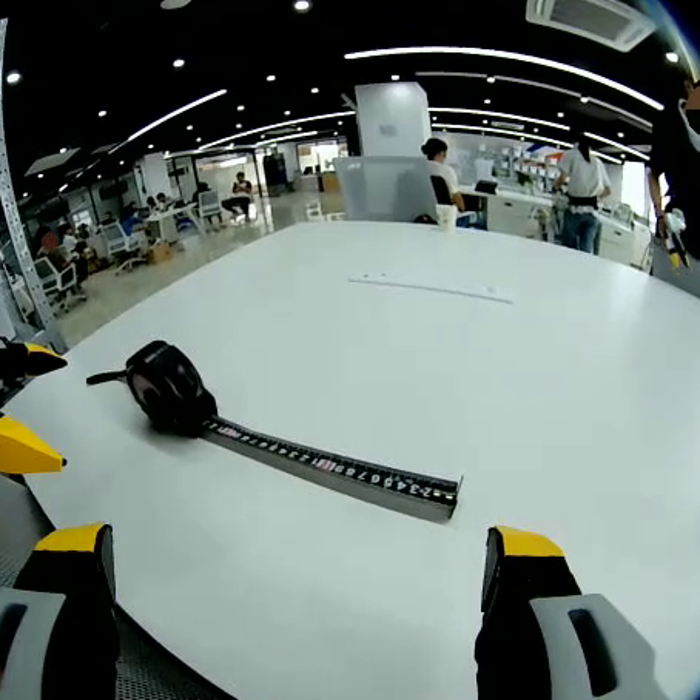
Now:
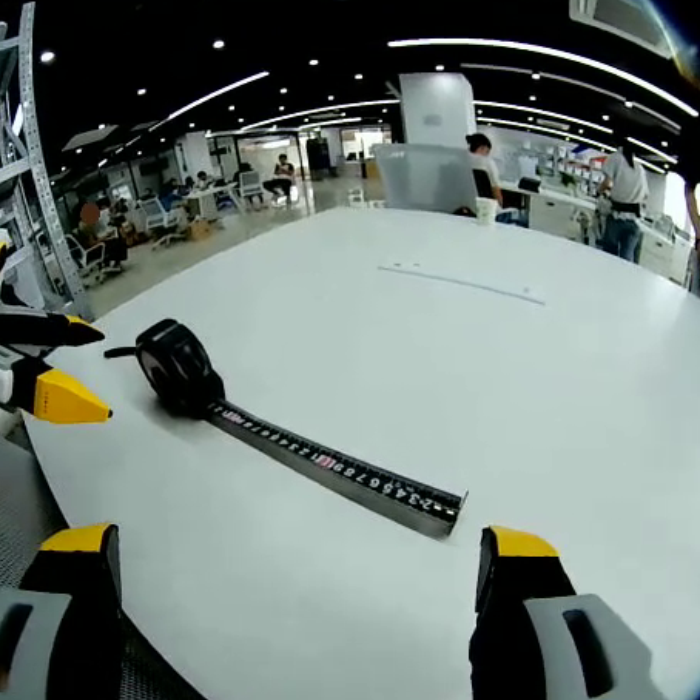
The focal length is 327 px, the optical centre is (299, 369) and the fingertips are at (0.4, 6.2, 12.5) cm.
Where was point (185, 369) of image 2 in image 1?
[179, 388]
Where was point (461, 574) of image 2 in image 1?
[462, 557]
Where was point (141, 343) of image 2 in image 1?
[131, 365]
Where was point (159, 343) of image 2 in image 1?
[151, 364]
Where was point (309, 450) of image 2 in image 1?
[308, 456]
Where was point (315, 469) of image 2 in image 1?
[315, 472]
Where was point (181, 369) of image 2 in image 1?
[175, 389]
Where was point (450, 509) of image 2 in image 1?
[449, 494]
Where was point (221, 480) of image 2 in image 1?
[219, 490]
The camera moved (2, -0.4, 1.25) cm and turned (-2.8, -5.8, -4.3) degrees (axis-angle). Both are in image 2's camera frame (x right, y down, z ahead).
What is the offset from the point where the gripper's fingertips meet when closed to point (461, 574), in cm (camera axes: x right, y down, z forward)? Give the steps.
In image 1: (462, 557)
Lens distortion: too large to triangulate
Depth by eye ~ 15.2 cm
Right of the camera ~ 9.8 cm
Down from the camera ~ 12.4 cm
From the fingertips = (right, down, depth) - fingertips = (9.8, 12.4, 15.2) - (0.4, 6.2, 12.5) = (9.4, 6.2, 2.7) cm
If I closed now, would that point be between the fingertips? no
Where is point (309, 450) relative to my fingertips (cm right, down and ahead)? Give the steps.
In image 1: (308, 456)
Lens distortion: small
With the camera's turn undone = (308, 456) rotated by (2.8, 5.8, 4.3) degrees = (335, 441)
Disparity in x = 335 - 309 = 26 px
Pixels from centre = 335 - 299 = 36 px
Depth = (focal length * move right - pixels from centre * move ahead) / disparity = (327 * 2 - 36 * 1.25) / 26 = (654 - 45) / 26 = 609 / 26 = 23.4 cm
Right of the camera = (x - centre x) * depth / focal length = (309 - 299) * 23.4 / 327 = 0.7 cm
Down from the camera = (y - centre y) * depth / focal length = (450 - 369) * 23.4 / 327 = 5.8 cm
From the fingertips = (right, down, depth) - fingertips = (0.7, 5.8, 23.4) - (0.4, 6.2, 12.5) = (0.3, -0.4, 10.9) cm
If I closed now, would that point be between the fingertips? no
